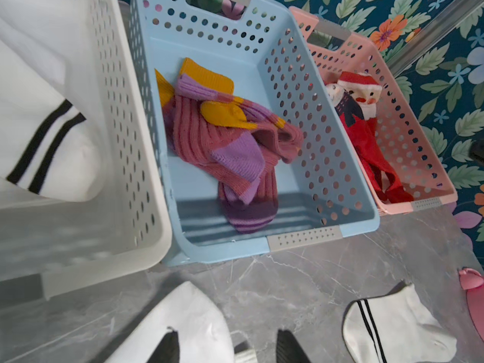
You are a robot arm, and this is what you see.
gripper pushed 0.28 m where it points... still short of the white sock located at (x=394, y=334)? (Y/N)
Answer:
N
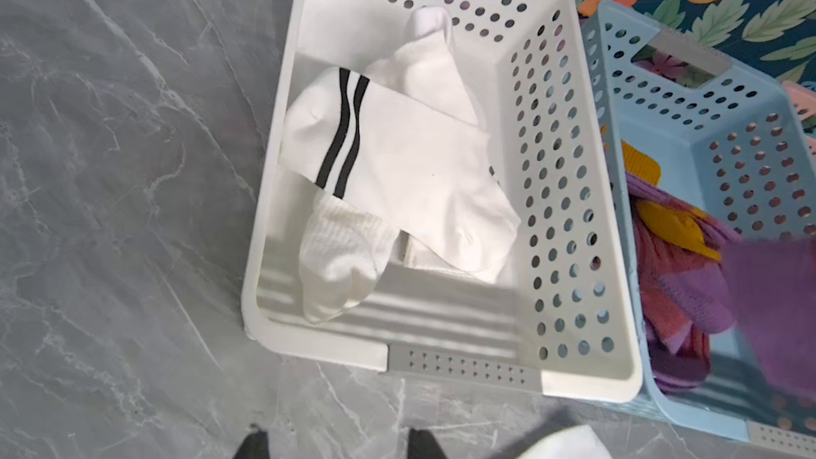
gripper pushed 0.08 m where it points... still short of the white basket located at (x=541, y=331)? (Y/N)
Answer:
Y
